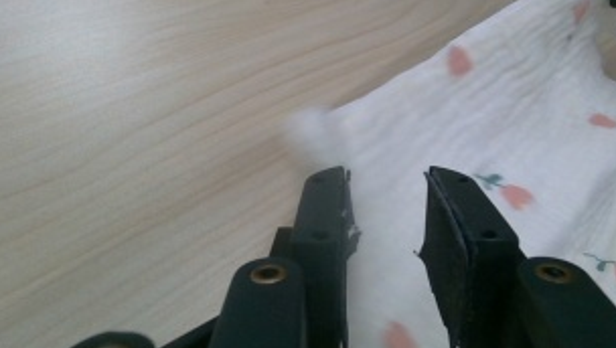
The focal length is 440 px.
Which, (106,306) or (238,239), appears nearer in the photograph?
(106,306)

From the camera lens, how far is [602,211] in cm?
22.4

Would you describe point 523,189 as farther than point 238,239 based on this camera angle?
Yes

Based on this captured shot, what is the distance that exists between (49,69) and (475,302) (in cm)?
21.4

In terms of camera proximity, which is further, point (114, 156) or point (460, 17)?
point (460, 17)

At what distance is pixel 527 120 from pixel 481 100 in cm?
3.6

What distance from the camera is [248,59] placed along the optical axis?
245 mm

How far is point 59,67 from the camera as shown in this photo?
214 mm

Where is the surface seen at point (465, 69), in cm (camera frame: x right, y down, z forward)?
(8.1, -5.4, 22.0)

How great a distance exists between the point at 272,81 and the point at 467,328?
0.187 m

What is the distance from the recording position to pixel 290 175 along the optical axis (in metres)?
0.202

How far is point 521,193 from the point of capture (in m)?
0.212

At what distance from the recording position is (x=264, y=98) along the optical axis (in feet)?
0.751

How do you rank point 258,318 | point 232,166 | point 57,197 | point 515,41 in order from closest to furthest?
1. point 258,318
2. point 57,197
3. point 232,166
4. point 515,41

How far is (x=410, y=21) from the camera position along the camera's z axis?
0.308m

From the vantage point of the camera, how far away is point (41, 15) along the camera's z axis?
23.4cm

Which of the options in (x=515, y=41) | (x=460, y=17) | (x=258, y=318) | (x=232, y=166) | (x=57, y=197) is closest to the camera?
(x=258, y=318)

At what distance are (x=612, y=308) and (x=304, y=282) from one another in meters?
0.046

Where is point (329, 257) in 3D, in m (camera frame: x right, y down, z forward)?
(0.004, 0.014, 0.075)

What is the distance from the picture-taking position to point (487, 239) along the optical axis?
71 millimetres

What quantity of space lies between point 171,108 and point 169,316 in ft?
0.330

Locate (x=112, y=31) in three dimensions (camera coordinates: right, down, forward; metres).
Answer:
(-0.101, -0.074, 0.237)

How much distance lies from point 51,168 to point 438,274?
159mm
